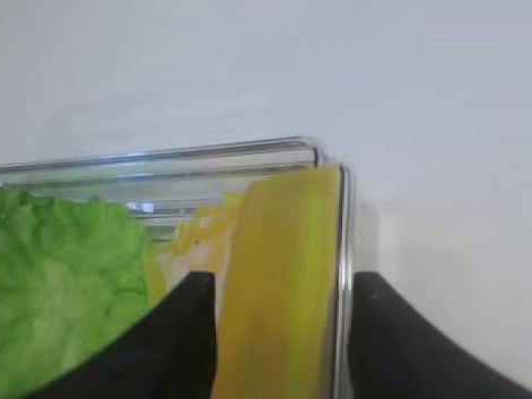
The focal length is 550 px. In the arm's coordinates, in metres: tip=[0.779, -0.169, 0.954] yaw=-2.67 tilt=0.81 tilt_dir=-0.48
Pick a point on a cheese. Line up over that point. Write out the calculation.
Cheese: pixel (277, 318)
Where the gripper would land: (435, 327)
Gap right in the picture ≈ -0.028 m
Gap up in the picture ≈ 0.001 m
Picture right, in the arm's axes = (cos(yaw), sin(yaw)) = (cos(-2.67), sin(-2.67)) = (-0.891, -0.454)
Picture up, in the arm's axes = (-sin(yaw), cos(yaw)) = (0.454, -0.891)
Move = gap right × picture right + gap up × picture up = -0.028 × (-0.891, -0.454) + 0.001 × (0.454, -0.891) = (0.025, 0.012) m
Target = tip + move = (0.779, -0.169) + (0.025, 0.012) = (0.804, -0.157) m
Length of the move = √(0.025² + 0.012²) = 0.028 m
Lined up before moving (within 0.02 m)? 0.028 ≥ 0.02, so no
